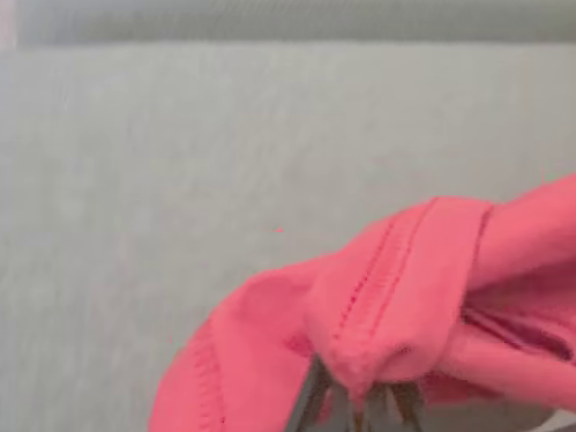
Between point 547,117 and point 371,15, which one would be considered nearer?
point 547,117

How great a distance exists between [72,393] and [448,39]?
1.564 feet

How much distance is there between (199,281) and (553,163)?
185 millimetres

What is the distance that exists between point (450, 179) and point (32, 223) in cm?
17.6

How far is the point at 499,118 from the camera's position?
30.7cm

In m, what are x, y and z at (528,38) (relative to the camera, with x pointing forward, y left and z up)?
(0.561, -0.237, 0.175)

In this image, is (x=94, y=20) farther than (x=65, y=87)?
Yes

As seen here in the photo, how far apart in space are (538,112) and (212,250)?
20.5cm

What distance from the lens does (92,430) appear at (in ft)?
0.549

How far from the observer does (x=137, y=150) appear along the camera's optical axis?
267 mm

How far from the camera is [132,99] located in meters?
0.298

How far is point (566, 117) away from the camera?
314 mm

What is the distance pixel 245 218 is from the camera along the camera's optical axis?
0.772 feet

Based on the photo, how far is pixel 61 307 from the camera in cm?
20.0

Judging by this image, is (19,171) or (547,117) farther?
(547,117)

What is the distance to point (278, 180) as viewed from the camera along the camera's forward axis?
25.5 cm

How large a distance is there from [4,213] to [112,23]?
0.290 meters

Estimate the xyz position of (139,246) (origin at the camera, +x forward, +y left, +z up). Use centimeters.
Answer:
(22.2, 5.5, -1.2)

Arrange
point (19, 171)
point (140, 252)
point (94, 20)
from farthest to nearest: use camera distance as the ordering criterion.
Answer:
point (94, 20) → point (19, 171) → point (140, 252)

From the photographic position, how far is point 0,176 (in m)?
0.249

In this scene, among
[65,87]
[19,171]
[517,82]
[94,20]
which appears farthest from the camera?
[94,20]

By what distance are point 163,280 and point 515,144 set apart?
189 mm

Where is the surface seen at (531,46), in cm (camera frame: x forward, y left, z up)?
(38.7, -16.7, 11.6)
